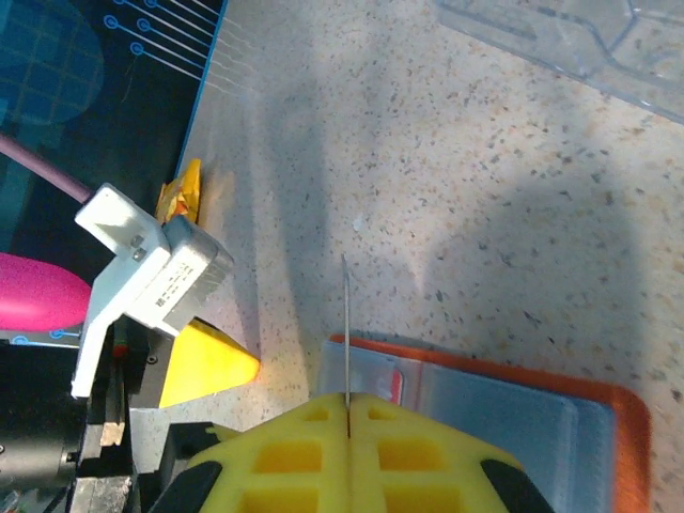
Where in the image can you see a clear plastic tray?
[577, 43]

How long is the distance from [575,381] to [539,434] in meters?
0.020

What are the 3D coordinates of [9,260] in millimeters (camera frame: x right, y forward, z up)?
(-357, 442, 1)

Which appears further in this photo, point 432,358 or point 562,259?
point 432,358

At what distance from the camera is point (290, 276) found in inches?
10.62

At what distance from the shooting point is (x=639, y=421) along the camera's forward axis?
0.352 feet

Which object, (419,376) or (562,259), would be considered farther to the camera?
(419,376)

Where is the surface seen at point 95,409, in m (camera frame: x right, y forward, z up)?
(-0.091, 0.152, -0.055)

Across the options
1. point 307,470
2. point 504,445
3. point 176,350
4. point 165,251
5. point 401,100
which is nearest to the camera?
point 307,470

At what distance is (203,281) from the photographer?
0.164 metres

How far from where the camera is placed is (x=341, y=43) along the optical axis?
289 mm

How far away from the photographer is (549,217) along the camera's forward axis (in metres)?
0.140

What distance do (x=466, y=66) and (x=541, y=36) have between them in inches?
1.43

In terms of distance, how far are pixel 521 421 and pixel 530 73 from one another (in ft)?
0.416

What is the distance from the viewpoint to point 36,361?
16.7 centimetres

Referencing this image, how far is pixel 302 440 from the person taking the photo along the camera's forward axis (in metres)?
0.071

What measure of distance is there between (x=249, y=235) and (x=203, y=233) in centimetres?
16.6

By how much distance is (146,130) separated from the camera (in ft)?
2.086
